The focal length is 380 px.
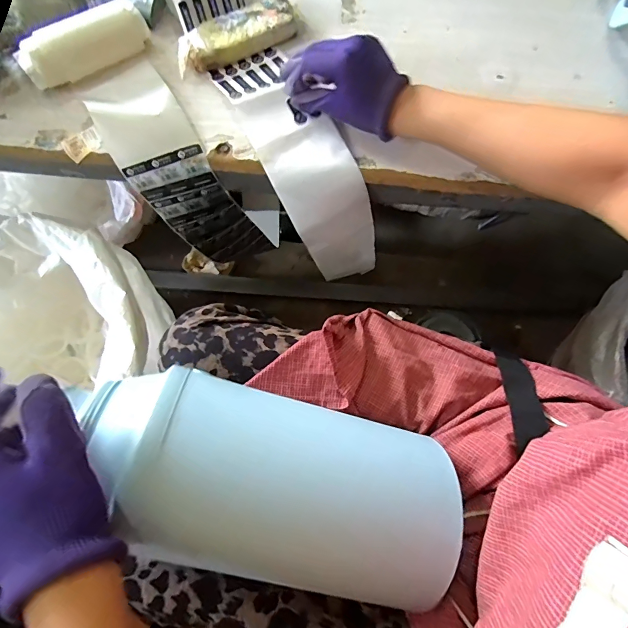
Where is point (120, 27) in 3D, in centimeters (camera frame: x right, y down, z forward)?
(-23.3, -34.6, 45.5)

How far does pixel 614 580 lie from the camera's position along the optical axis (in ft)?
0.607

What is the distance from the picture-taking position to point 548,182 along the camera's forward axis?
371 millimetres

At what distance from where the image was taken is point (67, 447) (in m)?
0.240

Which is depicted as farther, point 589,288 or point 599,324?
point 589,288

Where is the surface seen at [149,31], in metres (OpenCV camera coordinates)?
(-0.208, -0.357, 0.476)

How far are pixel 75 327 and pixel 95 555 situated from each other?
47.8 centimetres

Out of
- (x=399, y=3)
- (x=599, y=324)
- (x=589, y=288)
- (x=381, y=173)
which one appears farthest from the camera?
(x=589, y=288)

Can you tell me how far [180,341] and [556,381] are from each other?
0.411 meters

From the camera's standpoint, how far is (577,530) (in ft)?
0.710

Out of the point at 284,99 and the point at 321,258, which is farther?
the point at 321,258

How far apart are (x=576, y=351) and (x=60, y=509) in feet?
2.159

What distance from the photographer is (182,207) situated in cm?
50.5

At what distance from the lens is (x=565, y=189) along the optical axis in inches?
14.36

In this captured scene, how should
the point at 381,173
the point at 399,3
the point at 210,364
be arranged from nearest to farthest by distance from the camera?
the point at 210,364, the point at 381,173, the point at 399,3

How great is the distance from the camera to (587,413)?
1.270ft

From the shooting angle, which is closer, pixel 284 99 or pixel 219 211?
pixel 284 99

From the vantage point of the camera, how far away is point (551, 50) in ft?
1.626

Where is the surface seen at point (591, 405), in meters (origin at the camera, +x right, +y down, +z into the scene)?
(0.283, 0.093, 0.398)

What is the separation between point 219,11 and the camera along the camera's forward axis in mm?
477

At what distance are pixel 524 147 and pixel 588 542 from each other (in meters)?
0.327

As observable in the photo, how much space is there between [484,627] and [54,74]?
2.262 ft

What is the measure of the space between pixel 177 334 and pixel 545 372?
415 mm
